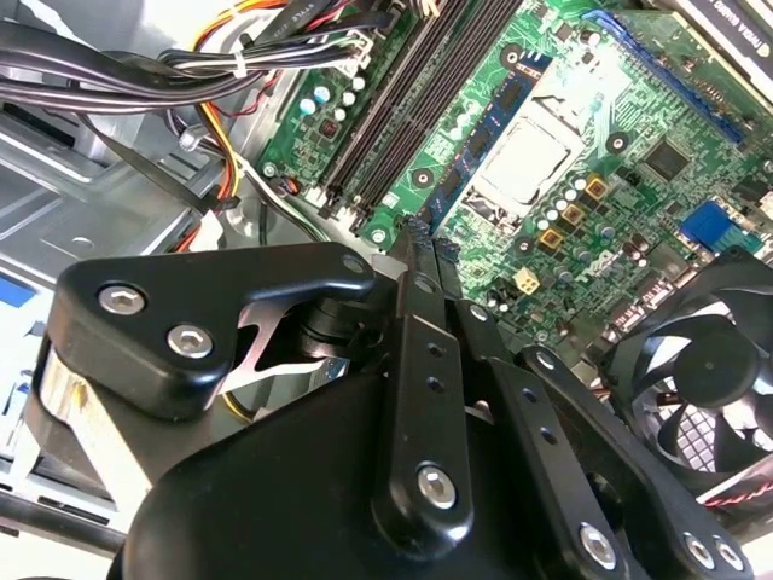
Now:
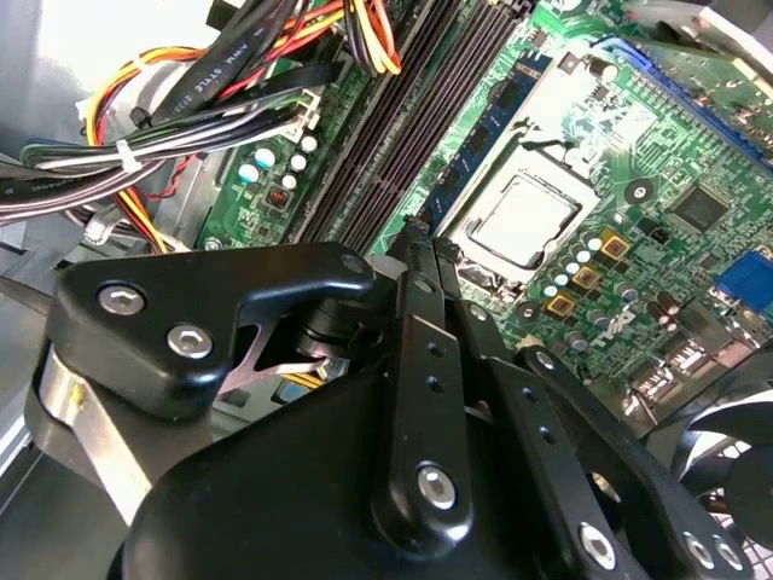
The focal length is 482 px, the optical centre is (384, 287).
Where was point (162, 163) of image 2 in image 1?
[257, 77]
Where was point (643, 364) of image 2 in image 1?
[619, 301]
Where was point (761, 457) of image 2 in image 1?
[700, 343]
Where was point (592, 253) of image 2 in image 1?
[578, 192]
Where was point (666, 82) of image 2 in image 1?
[637, 49]
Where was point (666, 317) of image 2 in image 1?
[637, 253]
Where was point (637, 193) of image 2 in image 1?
[615, 144]
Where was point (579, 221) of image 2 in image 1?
[567, 164]
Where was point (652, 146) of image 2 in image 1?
[628, 105]
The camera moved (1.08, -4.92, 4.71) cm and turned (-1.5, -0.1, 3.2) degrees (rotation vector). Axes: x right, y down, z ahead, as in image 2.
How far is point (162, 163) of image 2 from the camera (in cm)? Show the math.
Match in image 1: (257, 77)
Lens distortion: small
With the camera's turn undone = (257, 77) rotated by (1.5, 0.1, -3.2) degrees = (244, 69)
Parallax in y = 69 − 163 = -94 px
Pixels from centre = 69 − 287 = -218 px
Depth = (focal length × move down − pixels from centre × move ahead) ÷ parallax = (482 × (-4.92) − (-218) × 4.71) ÷ (-94) = (-2371.44 − (-1026.78)) ÷ (-94) = -1344.66 ÷ (-94) = 14.3 cm
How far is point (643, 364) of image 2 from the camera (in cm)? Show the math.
Match in image 1: (619, 301)
Lens distortion: small
With the camera's turn undone = (619, 301) rotated by (1.5, 0.1, -3.2) degrees = (620, 275)
Parallax in y = 275 − 364 = -89 px
Pixels from centre = 275 − 287 = -12 px
Depth = (focal length × move down − pixels from centre × move ahead) ÷ parallax = (482 × (-4.92) − (-12) × 4.71) ÷ (-89) = (-2371.44 − (-56.52)) ÷ (-89) = -2314.92 ÷ (-89) = 26.0 cm
